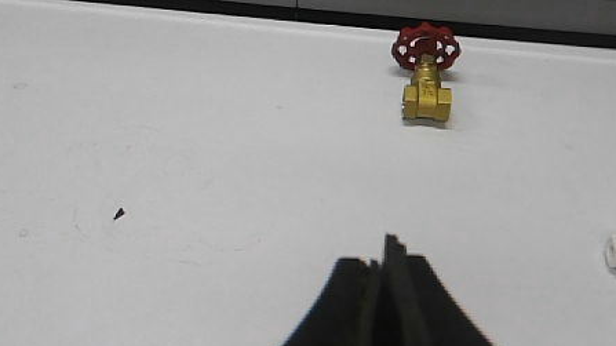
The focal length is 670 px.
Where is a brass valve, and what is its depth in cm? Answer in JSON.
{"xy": [425, 48], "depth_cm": 51.2}
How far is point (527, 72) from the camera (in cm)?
55.1
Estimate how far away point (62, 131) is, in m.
0.453
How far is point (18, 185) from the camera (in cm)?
41.5
